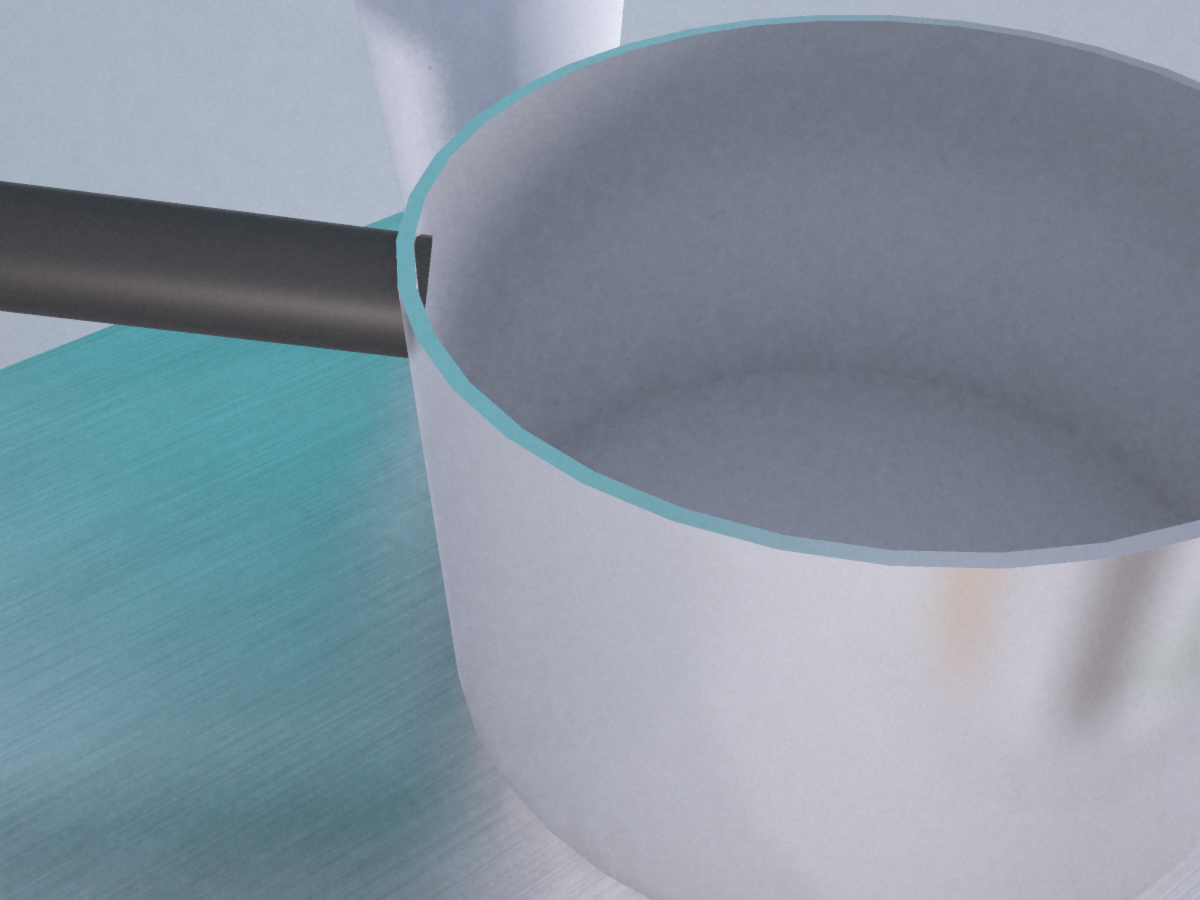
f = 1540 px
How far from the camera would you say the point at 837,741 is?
22.6 centimetres
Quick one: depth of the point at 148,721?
30.7 centimetres
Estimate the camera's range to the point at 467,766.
29.6 centimetres
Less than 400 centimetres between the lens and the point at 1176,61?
Yes
